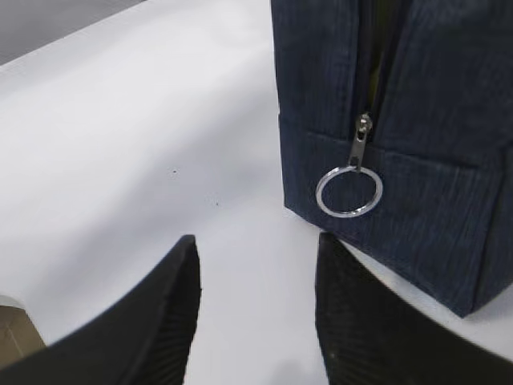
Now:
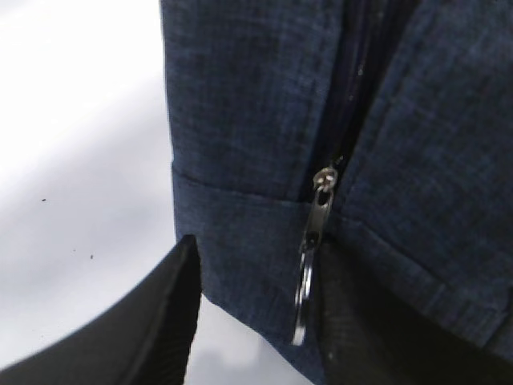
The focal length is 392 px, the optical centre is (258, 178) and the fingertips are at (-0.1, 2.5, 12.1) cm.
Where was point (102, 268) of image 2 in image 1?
[224, 210]
